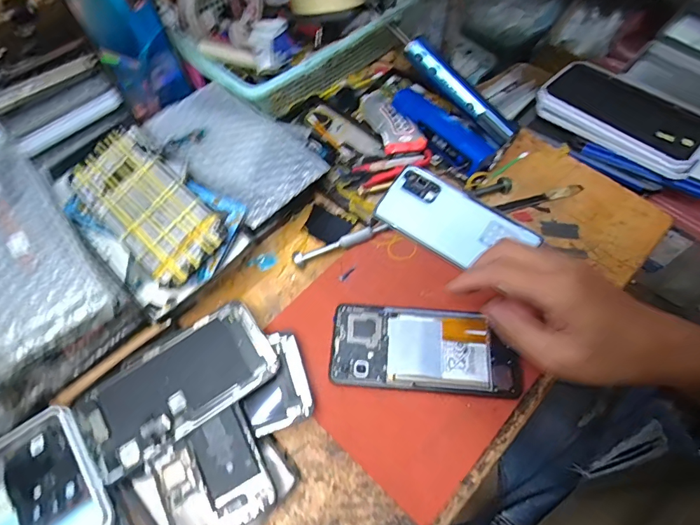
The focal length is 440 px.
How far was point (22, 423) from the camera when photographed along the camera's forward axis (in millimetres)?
332

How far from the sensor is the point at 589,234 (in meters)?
0.44

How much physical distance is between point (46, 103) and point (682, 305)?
768 mm

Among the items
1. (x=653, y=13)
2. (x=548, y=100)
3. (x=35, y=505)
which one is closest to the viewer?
(x=35, y=505)

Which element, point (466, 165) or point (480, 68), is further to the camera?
point (480, 68)

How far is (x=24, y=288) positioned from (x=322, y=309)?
0.720 feet

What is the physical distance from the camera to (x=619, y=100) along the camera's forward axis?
516mm

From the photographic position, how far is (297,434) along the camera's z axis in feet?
1.16

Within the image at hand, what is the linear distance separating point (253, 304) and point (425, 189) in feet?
0.66

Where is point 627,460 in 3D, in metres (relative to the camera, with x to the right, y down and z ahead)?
(0.283, 0.202, 0.446)

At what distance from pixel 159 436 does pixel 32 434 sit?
0.318 ft

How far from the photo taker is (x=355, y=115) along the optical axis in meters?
0.51

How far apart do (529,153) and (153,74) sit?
40.3 centimetres

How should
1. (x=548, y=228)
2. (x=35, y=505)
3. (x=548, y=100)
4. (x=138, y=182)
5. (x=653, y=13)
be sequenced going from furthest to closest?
(x=653, y=13) > (x=548, y=100) > (x=548, y=228) > (x=138, y=182) > (x=35, y=505)

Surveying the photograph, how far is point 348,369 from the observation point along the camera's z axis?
368mm

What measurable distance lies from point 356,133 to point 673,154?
32.5 cm

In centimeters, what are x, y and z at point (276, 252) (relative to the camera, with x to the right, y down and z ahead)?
(-7.3, -1.0, 43.4)

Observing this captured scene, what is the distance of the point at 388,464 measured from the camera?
340 millimetres

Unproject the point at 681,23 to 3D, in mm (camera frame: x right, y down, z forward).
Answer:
(394, -284, 520)

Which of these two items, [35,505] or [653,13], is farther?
[653,13]

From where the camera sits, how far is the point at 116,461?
13.00 inches

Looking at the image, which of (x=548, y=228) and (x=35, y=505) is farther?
(x=548, y=228)

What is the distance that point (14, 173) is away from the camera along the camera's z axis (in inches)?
13.33
